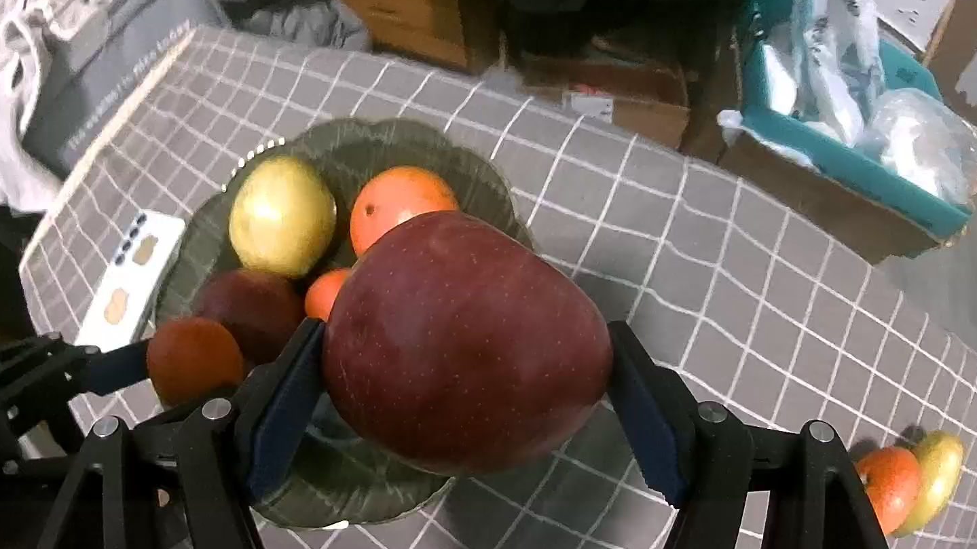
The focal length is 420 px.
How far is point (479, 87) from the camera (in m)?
0.303
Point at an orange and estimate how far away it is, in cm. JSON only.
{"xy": [400, 193], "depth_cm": 22.0}
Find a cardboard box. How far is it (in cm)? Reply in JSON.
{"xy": [646, 98], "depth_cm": 57.5}
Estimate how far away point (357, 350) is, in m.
0.088
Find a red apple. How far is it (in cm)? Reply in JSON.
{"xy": [465, 355], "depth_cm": 8.1}
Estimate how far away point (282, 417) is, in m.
0.076
